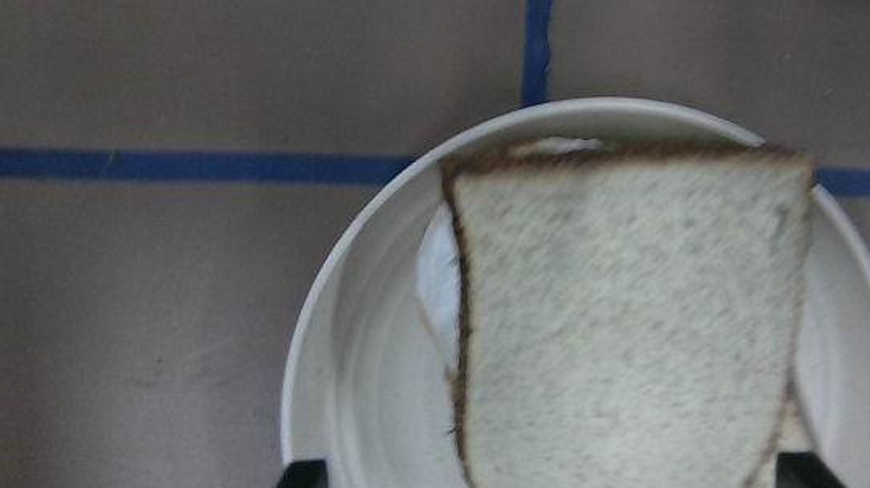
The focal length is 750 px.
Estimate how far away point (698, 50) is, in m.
0.256
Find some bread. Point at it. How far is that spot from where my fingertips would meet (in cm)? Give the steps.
Where the fingertips would meet: pixel (546, 472), depth ≈ 16.0 cm
Bread: pixel (633, 274), depth ≈ 21.0 cm
Ahead = object depth - fingertip depth = 21.0 - 16.0 = 5.0 cm
Right of the fingertips ≈ 2.8 cm
Down from the fingertips ≈ -3.8 cm
Distance = √(ahead² + right² + down²) = √(5.0² + 2.8² + (-3.8)²) = 6.9 cm
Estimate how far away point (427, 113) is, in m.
0.250
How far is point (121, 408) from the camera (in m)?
0.249
